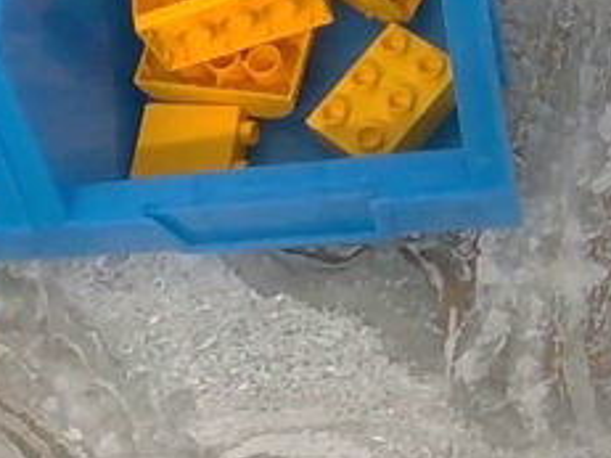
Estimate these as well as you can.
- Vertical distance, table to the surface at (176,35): 4.4 cm
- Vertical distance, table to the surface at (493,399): 0.0 cm
